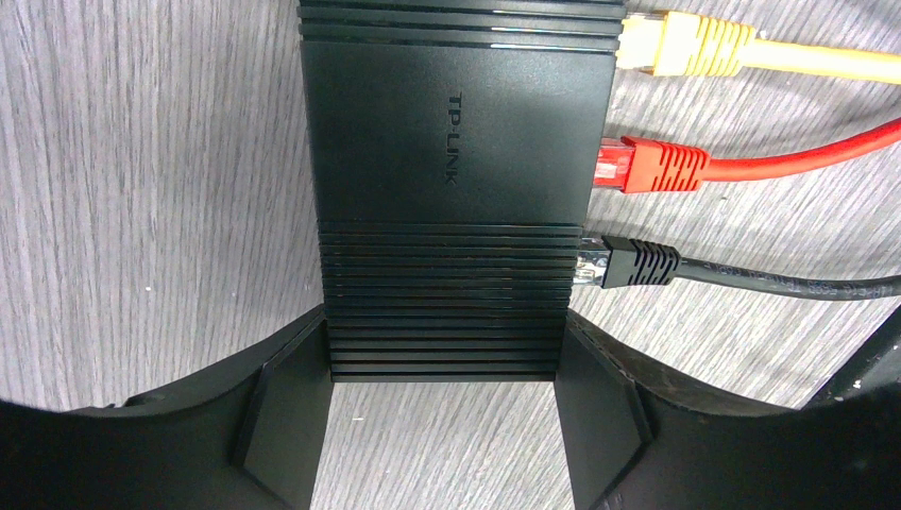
In the left-right direction, the black ribbed plastic switch box @ (457, 159) is displaced from the claw by 0.5 cm right.
The estimated depth of the black ribbed plastic switch box @ (457, 159) from the camera is 10.2 cm.
